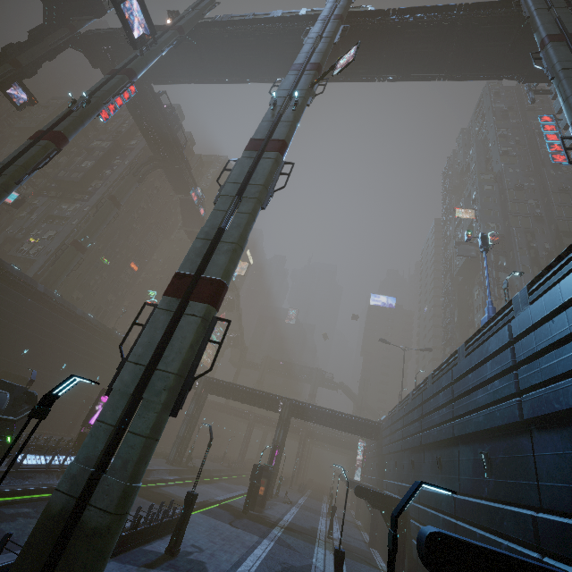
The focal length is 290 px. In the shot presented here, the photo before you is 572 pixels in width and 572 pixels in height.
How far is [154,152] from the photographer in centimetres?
4738

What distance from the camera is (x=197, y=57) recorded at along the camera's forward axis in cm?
3344

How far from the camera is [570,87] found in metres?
14.5

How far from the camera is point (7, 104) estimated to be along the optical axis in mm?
72688

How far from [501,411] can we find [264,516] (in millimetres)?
25914

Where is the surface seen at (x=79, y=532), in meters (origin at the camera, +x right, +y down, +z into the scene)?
(-5.12, 6.12, 7.11)

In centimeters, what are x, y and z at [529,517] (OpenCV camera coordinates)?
(694, 661, 815)

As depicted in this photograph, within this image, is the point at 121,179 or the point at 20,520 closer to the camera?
the point at 20,520

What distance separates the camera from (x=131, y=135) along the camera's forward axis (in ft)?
186

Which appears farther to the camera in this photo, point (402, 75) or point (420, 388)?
point (402, 75)

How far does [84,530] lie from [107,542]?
0.66 m

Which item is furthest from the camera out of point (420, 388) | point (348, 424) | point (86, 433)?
point (348, 424)

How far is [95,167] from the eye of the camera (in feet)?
165

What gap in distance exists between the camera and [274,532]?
2286 centimetres

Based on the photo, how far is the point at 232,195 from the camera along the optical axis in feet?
43.5

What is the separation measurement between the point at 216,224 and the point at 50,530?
1065 cm

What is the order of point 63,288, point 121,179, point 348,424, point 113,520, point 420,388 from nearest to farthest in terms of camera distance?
point 113,520
point 420,388
point 348,424
point 63,288
point 121,179

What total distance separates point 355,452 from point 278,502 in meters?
40.7

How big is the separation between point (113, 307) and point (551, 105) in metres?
96.9

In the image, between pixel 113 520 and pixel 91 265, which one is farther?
pixel 91 265

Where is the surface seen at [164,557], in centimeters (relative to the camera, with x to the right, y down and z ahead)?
(-557, 1249, 1316)

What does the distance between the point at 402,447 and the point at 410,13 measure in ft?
127

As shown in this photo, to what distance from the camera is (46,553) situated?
6961 mm
